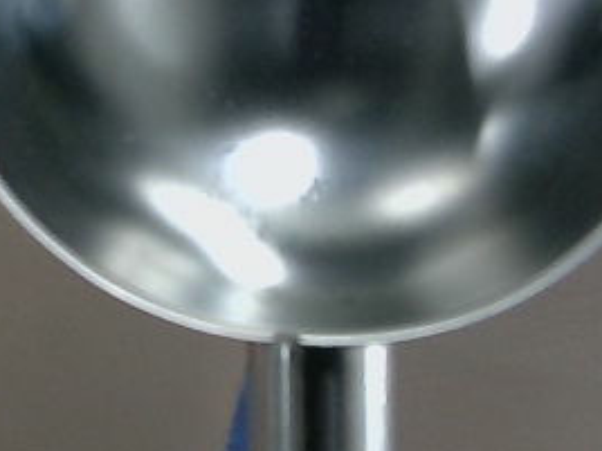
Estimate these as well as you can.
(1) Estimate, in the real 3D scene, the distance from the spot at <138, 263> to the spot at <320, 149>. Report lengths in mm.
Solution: Around 29 mm.
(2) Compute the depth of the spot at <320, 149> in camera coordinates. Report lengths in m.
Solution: Around 0.138 m.
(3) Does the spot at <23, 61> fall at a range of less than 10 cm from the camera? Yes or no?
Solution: No.
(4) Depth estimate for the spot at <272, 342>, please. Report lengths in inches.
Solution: Around 4.6 in.
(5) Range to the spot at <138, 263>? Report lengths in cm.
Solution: Around 12.7 cm.
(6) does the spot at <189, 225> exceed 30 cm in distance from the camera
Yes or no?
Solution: No.
